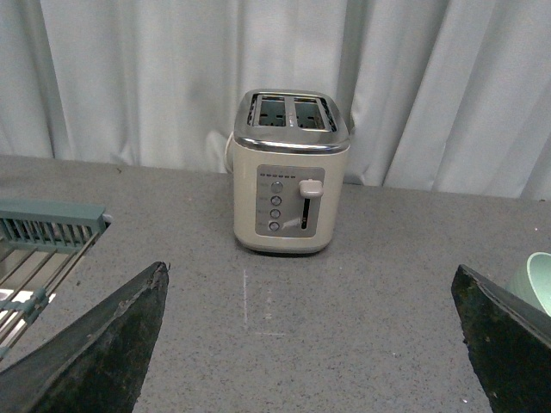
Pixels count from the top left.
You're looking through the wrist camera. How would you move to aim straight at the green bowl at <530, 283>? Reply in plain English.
The sideways and vertical offset from the gripper's axis to the green bowl at <530, 283> is 25.9 centimeters to the right and 17.8 centimeters down.
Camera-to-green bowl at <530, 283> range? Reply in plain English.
The camera is separated from the green bowl at <530, 283> by 35.8 centimeters.
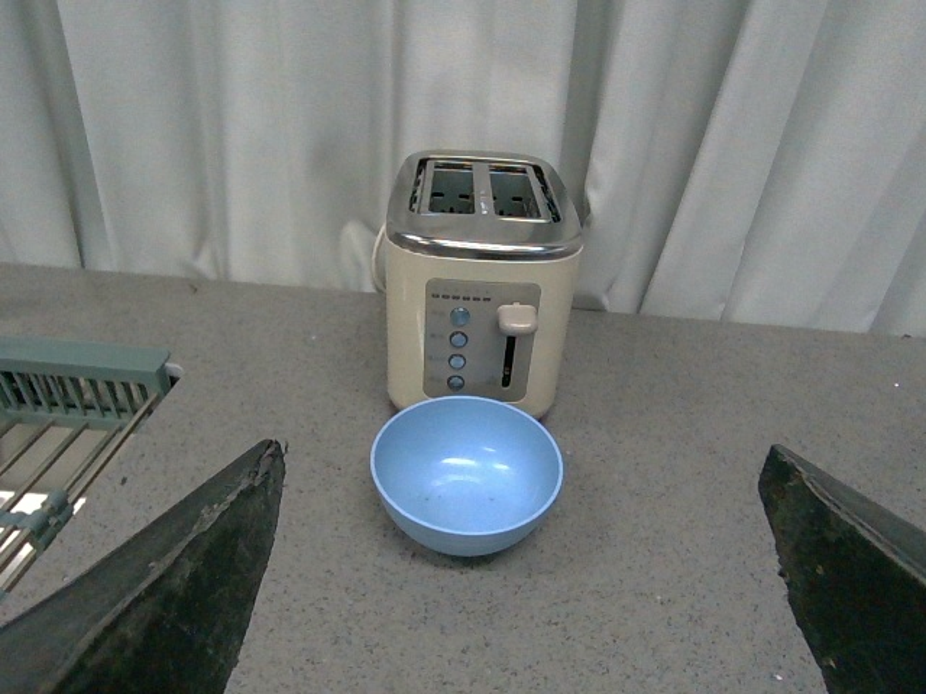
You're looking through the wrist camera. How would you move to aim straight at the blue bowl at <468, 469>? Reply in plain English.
The sideways and vertical offset from the gripper's axis to the blue bowl at <468, 469> is 0.5 centimeters to the left and 24.5 centimeters down.
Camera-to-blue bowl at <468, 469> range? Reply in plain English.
The camera is separated from the blue bowl at <468, 469> by 46.5 centimeters.
